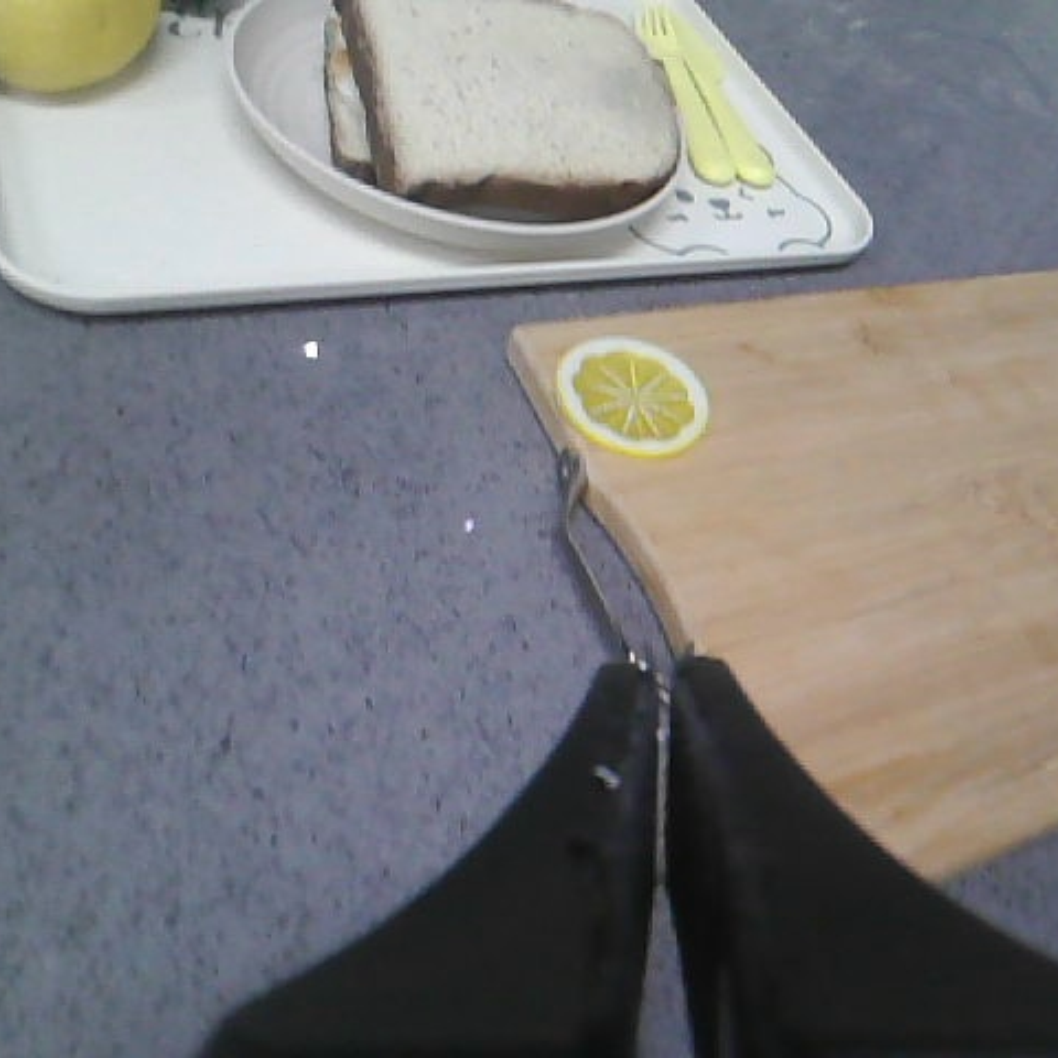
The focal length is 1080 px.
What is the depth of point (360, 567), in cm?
33.6
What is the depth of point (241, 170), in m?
0.437
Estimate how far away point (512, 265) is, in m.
0.430
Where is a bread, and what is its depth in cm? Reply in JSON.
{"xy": [505, 104], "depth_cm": 44.2}
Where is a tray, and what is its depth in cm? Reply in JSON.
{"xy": [133, 197], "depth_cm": 40.8}
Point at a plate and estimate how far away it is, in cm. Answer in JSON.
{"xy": [274, 38], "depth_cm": 50.6}
